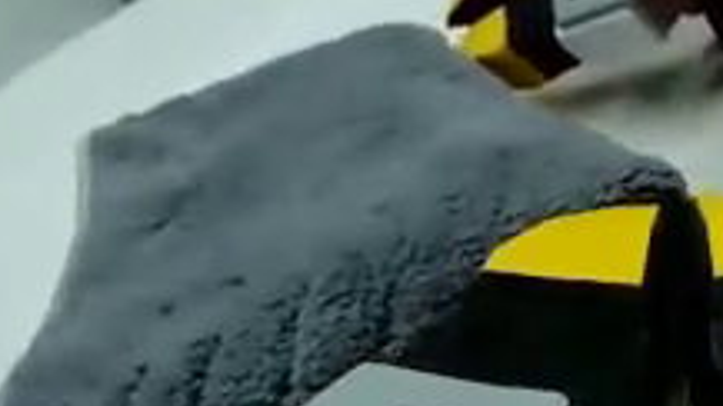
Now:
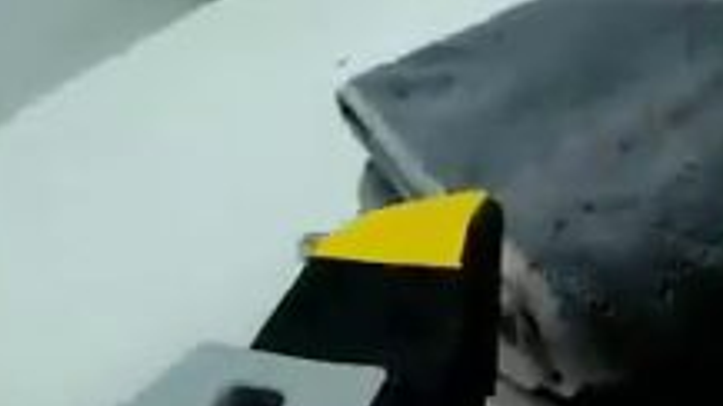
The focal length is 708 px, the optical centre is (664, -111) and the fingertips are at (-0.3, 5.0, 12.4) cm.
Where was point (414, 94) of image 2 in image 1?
[129, 160]
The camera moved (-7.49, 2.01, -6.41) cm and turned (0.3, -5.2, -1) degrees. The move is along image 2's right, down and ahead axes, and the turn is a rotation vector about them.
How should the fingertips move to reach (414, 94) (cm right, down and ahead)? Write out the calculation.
Same point in image 1: (129, 160)
Lens distortion: too large to triangulate
Estimated depth: about 22.8 cm
Right of the camera: about -8.7 cm
Down from the camera: about 7.2 cm
From the fingertips = (right, down, depth) - fingertips = (-8.7, 7.2, 22.8) - (-0.3, 5.0, 12.4) = (-8.4, 2.2, 10.4) cm
Between the fingers? no
